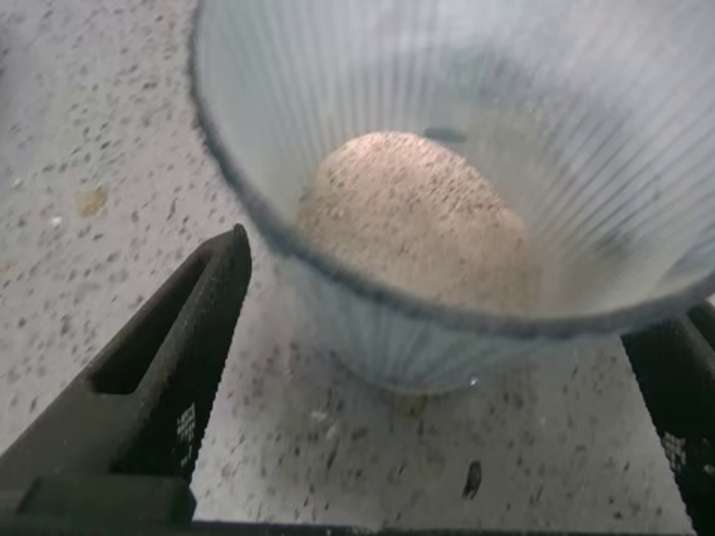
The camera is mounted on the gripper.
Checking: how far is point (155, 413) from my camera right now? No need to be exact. 8 cm
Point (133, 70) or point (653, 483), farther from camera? point (133, 70)
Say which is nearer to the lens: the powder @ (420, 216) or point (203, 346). point (203, 346)
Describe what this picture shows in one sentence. A ribbed, translucent cup holding a pale beige, speckled substance stands on a speckled light grey surface, between the black fingers of a gripper.
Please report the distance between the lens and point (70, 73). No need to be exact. 20 cm
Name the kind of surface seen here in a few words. Speckled light grey countertop
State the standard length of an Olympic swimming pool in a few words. 50 metres
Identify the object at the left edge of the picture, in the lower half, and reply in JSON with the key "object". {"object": "black gripper finger"}
